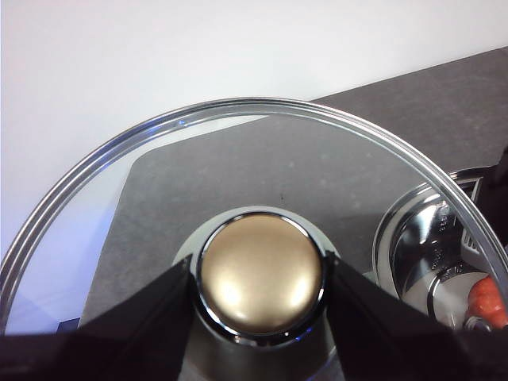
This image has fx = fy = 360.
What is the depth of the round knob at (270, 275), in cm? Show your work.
Physical size: about 3.6 cm
Opposite edges: (201, 265), (322, 283)
Apparent size = sqrt((322 - 201)^2 + (283 - 265)^2) = 122 px
Distance = focal length * physical size / apparent size = 360 * 3.6 / 122 = 10.6 cm
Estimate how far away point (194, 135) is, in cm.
88.3
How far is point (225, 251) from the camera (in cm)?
10.9
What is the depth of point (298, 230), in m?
0.11
